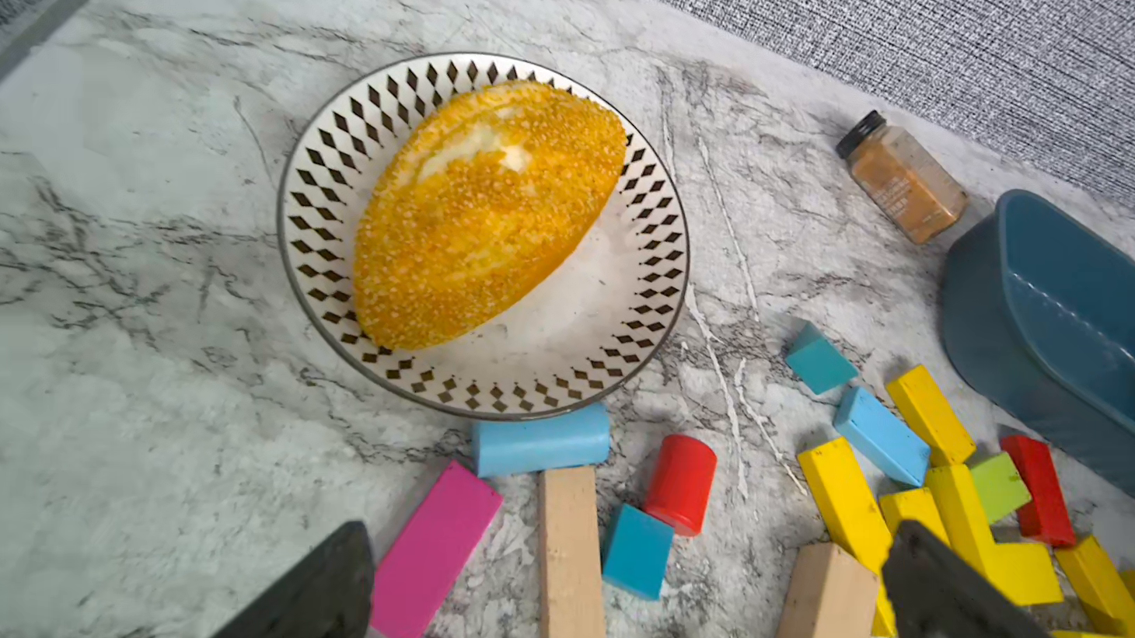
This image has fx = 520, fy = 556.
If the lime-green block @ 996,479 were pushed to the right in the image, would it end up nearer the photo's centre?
No
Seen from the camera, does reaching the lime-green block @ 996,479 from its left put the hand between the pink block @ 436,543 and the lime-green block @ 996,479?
Yes
